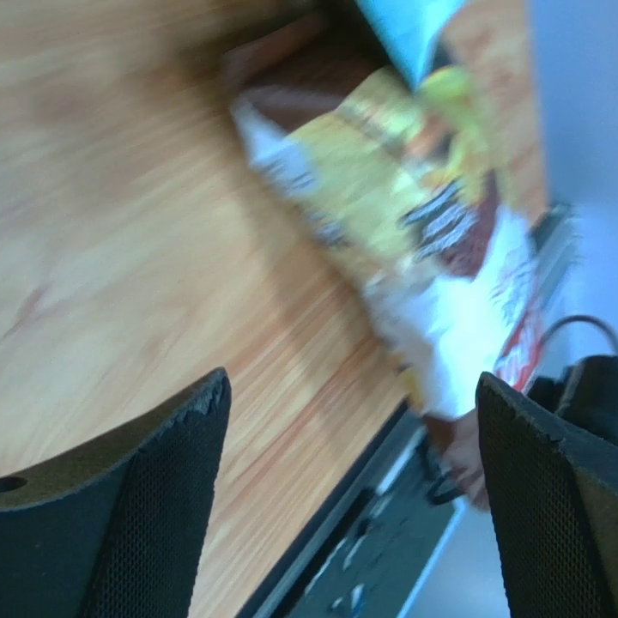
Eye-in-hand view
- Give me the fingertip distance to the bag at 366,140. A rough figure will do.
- 11cm
